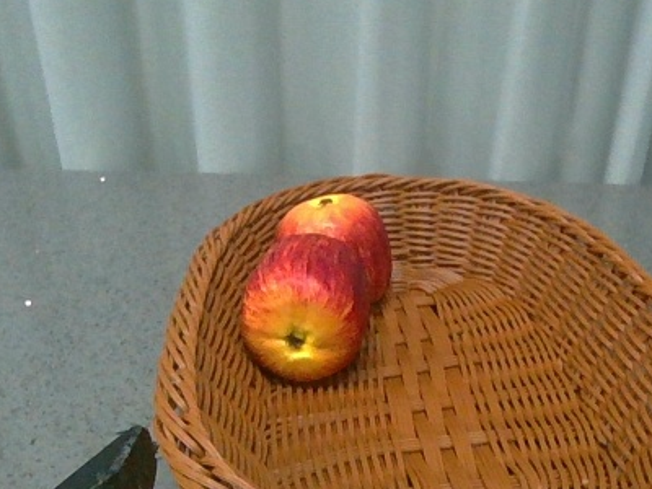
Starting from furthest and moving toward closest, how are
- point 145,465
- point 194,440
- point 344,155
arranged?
1. point 344,155
2. point 194,440
3. point 145,465

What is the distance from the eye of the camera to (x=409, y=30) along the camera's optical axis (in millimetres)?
629

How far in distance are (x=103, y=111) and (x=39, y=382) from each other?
1.267 ft

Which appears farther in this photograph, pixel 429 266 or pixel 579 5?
pixel 579 5

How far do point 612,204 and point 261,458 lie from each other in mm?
466

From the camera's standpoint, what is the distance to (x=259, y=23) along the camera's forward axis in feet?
2.115

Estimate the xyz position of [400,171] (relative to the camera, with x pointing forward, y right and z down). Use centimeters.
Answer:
(68.8, 7.8, -7.5)

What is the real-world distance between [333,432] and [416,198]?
0.205 meters

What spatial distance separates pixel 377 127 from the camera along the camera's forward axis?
25.86 inches

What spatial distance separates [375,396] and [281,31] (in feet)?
1.452

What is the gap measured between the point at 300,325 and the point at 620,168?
1.593 feet

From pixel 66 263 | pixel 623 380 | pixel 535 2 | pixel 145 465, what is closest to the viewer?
pixel 145 465

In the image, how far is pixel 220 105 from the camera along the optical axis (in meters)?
0.658

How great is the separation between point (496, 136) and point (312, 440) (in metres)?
0.456

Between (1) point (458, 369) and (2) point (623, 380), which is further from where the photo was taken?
(1) point (458, 369)

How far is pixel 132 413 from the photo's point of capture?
33.4 centimetres

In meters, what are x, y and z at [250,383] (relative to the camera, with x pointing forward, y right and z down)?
(0.316, -0.037, 0.068)

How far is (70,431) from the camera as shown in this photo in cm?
32.2

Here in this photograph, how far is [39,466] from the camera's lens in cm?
30.0

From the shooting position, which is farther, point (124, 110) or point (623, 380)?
point (124, 110)

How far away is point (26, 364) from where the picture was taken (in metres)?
0.376

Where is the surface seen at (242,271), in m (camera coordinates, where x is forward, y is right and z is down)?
(0.373, -0.047, 0.016)

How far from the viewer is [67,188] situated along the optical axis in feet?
2.103
